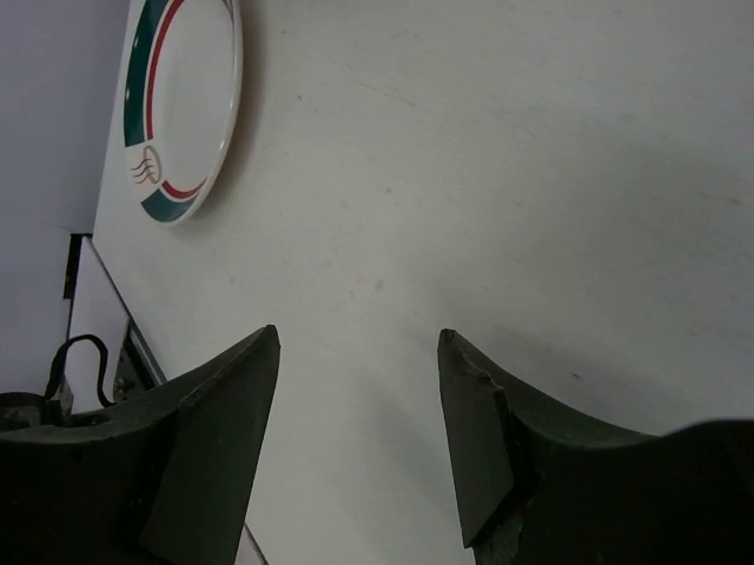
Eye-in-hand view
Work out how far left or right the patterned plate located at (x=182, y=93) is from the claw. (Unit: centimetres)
left: 15.3 centimetres

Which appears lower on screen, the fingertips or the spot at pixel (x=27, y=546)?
the spot at pixel (x=27, y=546)

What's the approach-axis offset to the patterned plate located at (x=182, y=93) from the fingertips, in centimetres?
27.2 centimetres

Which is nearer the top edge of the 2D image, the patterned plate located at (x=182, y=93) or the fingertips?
the patterned plate located at (x=182, y=93)

